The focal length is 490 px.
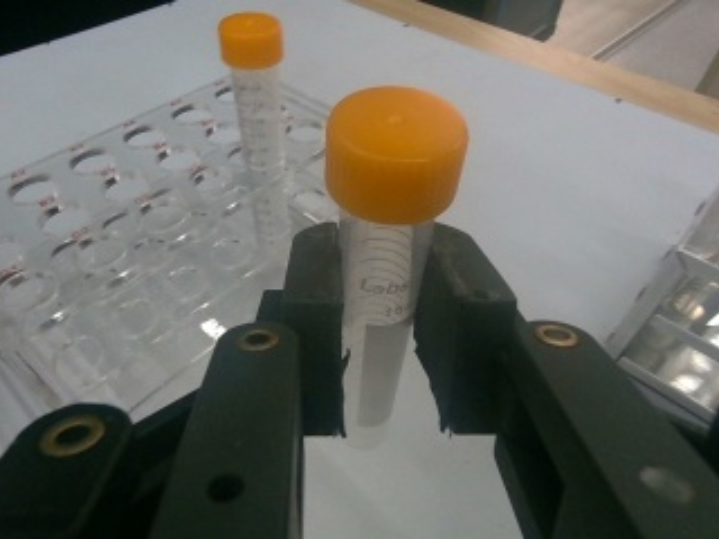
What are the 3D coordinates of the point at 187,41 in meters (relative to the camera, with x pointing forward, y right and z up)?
(0.419, -0.150, 0.199)

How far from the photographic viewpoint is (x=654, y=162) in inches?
12.64

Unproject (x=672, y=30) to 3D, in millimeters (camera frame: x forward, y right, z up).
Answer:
(2240, 1415, 1083)

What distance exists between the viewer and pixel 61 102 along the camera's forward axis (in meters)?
0.347

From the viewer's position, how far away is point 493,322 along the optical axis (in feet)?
0.252

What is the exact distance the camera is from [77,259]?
0.511 feet

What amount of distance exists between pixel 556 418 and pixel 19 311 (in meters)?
0.150

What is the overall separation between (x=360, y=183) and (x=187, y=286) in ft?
0.483

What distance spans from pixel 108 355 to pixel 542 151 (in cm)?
28.2

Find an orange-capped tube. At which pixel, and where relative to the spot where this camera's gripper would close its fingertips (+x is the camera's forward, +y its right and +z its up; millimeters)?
[385,225], offset (-46, -2, 12)

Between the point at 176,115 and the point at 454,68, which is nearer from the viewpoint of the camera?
the point at 176,115

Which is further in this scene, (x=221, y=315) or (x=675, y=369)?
(x=221, y=315)

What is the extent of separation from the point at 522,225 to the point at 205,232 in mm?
179

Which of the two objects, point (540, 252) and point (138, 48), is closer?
point (540, 252)

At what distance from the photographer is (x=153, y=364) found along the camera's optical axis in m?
0.206

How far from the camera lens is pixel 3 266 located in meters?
0.152

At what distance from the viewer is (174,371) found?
206 mm

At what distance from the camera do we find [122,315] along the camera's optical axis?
0.557 ft
